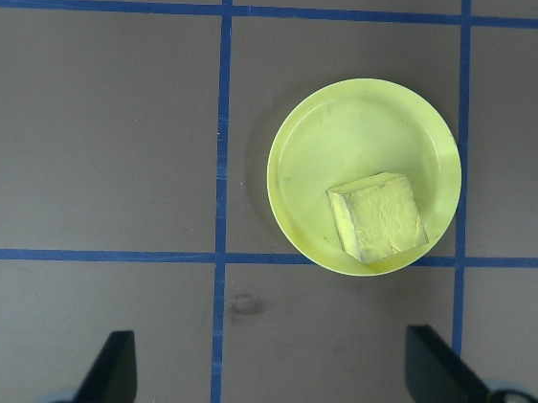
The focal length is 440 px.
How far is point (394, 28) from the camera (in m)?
0.431
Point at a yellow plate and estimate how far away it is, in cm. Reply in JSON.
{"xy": [356, 129], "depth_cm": 42.7}
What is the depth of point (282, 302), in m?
0.430
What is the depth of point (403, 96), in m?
0.418
